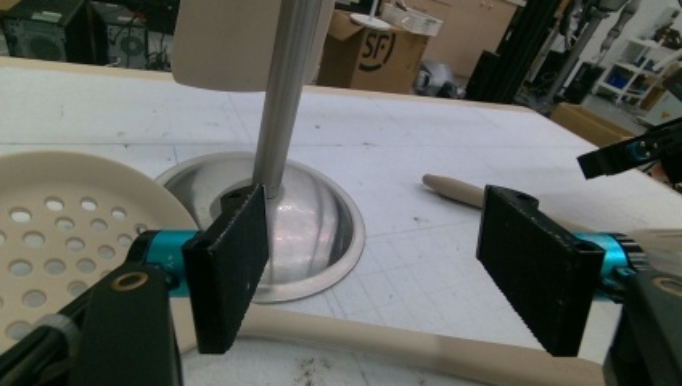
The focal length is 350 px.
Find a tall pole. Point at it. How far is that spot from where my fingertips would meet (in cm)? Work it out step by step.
Where the fingertips would meet: at (370, 215), depth ≈ 11.4 cm
Tall pole: at (282, 97), depth ≈ 18.7 cm
Ahead = object depth − fingertip depth = 18.7 − 11.4 = 7.3 cm
Right of the fingertips ≈ -4.1 cm
Down from the fingertips ≈ -5.9 cm
Distance = √(ahead² + right² + down²) = √(7.3² + (-4.1)² + (-5.9)²) = 10.2 cm
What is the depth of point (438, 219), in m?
0.294
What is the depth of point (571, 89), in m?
3.583
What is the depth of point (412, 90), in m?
2.443
